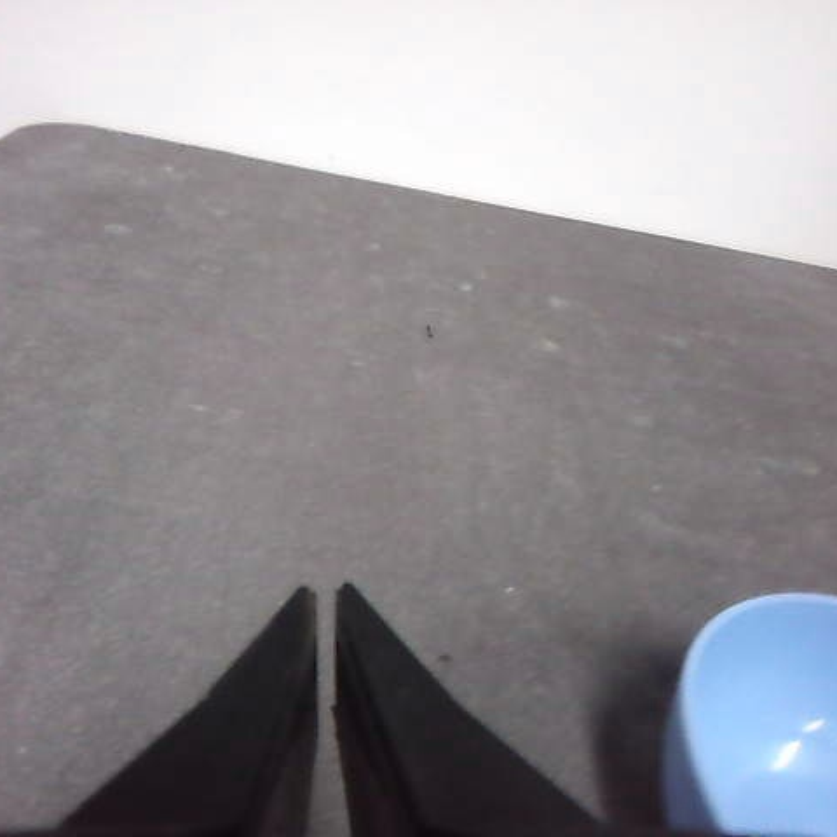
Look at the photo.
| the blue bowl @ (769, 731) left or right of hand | right |
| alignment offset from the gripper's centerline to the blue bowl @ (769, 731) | 14 centimeters right, then 11 centimeters down |
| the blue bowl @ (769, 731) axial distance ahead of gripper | 10 centimeters |
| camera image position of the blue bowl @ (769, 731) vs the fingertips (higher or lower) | lower |
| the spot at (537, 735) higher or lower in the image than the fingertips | lower |
